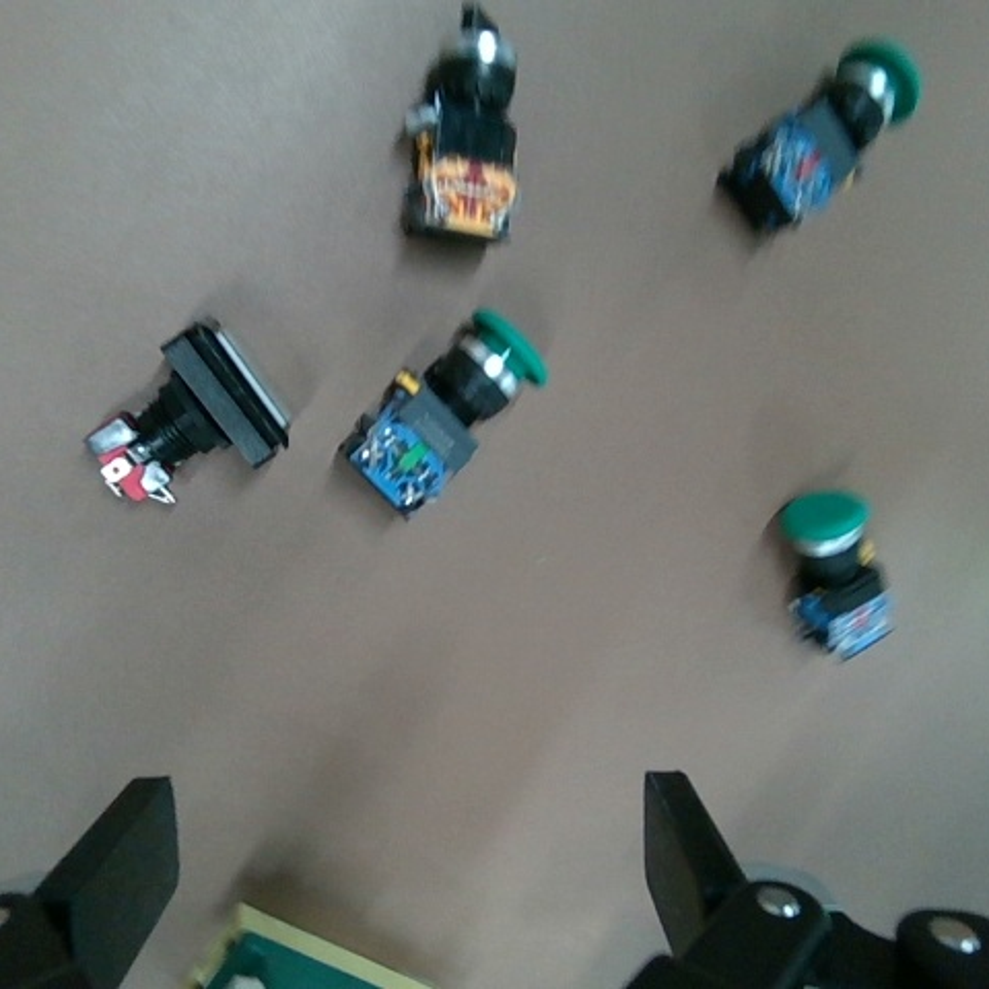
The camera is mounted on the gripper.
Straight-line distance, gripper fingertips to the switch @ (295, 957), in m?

0.220 m

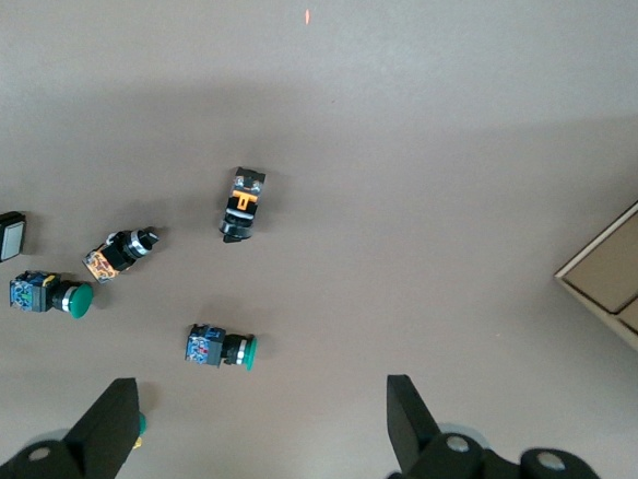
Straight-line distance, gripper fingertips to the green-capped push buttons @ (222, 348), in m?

0.334 m

